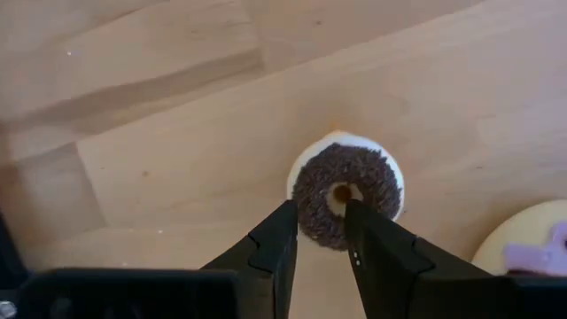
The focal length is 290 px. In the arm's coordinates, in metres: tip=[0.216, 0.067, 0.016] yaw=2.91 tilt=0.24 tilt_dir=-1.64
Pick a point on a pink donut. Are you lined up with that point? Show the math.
Pink donut: pixel (532, 252)
Spot straight below the gripper: (312, 212)
Gap right in the image ≈ 0.106 m
Gap up in the image ≈ -0.026 m
Image right, in the arm's axes = (cos(yaw), sin(yaw)) = (cos(2.91), sin(2.91)) = (-0.973, 0.230)
Image up, in the arm's axes = (-sin(yaw), cos(yaw)) = (-0.230, -0.973)
Move = gap right × image right + gap up × image up = 0.106 × (-0.973, 0.230) + (-0.026) × (-0.230, -0.973) = (-0.097, 0.050) m
Goal = tip + move = (0.216, 0.067) + (-0.097, 0.050) = (0.119, 0.117) m
Length of the move = √((-0.097)² + 0.050²) = 0.109 m
Lined up (within 0.02 m)? 0.109 ≥ 0.02, so no
